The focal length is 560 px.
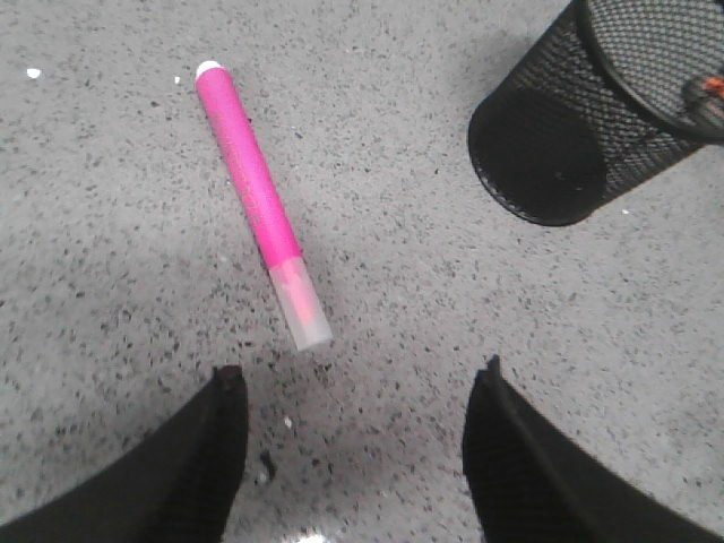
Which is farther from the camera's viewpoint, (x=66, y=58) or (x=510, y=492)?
(x=66, y=58)

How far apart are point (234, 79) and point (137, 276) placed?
0.10 metres

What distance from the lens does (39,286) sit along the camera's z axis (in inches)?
8.24

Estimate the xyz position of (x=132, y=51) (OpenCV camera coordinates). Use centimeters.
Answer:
(-10.3, -8.8, 25.2)

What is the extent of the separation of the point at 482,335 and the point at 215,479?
187mm

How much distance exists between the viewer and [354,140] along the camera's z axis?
0.27 meters

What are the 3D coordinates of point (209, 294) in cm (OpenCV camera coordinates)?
(-6.2, 1.9, 22.7)

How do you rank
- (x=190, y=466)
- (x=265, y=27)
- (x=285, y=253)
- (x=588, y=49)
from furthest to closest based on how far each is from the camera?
1. (x=265, y=27)
2. (x=285, y=253)
3. (x=588, y=49)
4. (x=190, y=466)

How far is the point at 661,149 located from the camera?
21.3 cm

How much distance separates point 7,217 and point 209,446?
0.582ft

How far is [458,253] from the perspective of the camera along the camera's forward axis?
0.27 m

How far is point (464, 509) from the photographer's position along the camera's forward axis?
229mm

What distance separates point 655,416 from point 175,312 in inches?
8.93

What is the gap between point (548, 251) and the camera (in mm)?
282

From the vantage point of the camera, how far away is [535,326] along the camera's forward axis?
0.27 meters

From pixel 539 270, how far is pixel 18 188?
0.23m

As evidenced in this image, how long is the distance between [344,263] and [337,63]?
4.15 inches

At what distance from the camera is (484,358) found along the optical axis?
9.98 inches

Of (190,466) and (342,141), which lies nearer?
(190,466)

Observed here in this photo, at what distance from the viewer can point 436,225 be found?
26.8 centimetres

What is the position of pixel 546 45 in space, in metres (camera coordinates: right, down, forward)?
(0.075, -0.083, 0.230)

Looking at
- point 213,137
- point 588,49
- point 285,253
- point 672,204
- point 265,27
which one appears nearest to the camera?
point 588,49

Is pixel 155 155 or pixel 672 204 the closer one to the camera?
pixel 155 155
